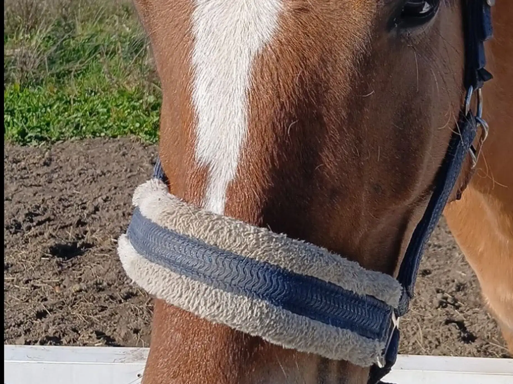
For the metal buckle at pixel (479, 122) versus the grey fleece padding at pixel (261, 243), closer to the camera is the grey fleece padding.
Along its longest axis, the metal buckle at pixel (479, 122) measures 2.8in.
Relative to the camera, the blue nylon webbing at pixel (260, 279) sits at a depth of 31.2in.
